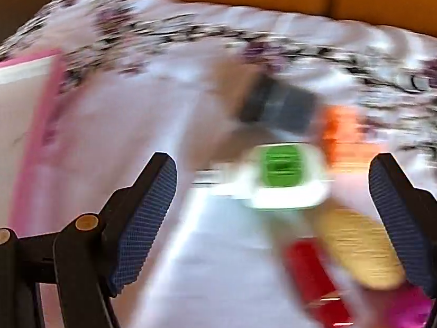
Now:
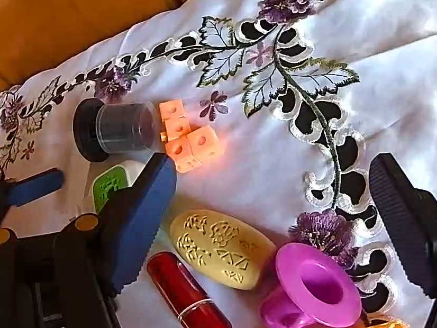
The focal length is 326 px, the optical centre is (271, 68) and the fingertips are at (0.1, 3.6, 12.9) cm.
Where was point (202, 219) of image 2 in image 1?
[365, 221]
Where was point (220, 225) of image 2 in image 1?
[379, 230]
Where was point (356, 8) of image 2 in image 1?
out of view
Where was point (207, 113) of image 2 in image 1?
[367, 132]
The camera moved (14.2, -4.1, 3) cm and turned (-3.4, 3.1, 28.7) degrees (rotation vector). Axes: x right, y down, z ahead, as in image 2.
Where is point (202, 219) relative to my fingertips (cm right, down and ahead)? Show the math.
Same point in image 1: (365, 221)
Lens distortion: too large to triangulate
Estimated depth: about 19.0 cm
Right of the camera: about -4.4 cm
Down from the camera: about 9.7 cm
From the fingertips = (right, down, depth) - fingertips = (-4.4, 9.7, 19.0) - (0.1, 3.6, 12.9) = (-4.5, 6.1, 6.1) cm
Between the fingers? no
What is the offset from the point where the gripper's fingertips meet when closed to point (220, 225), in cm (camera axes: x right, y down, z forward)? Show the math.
Same point in image 1: (379, 230)
Lens distortion: too large to triangulate
Estimated depth: about 18.5 cm
Right of the camera: about -3.2 cm
Down from the camera: about 9.8 cm
From the fingertips = (right, down, depth) - fingertips = (-3.2, 9.8, 18.5) - (0.1, 3.6, 12.9) = (-3.3, 6.2, 5.6) cm
Between the fingers? no
